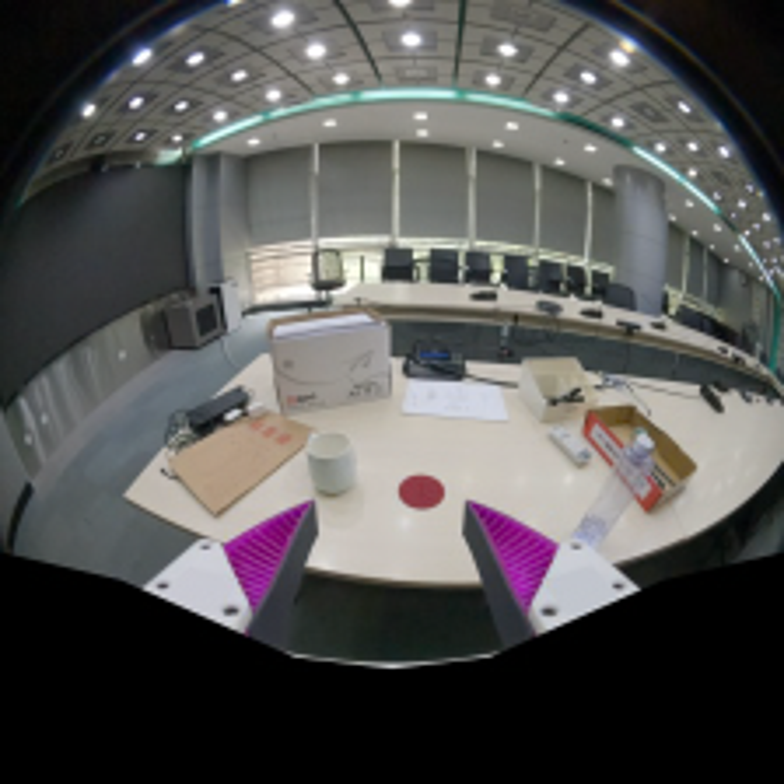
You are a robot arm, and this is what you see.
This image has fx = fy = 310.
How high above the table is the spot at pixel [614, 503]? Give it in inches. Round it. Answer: 5
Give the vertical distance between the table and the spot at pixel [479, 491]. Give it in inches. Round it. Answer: 0
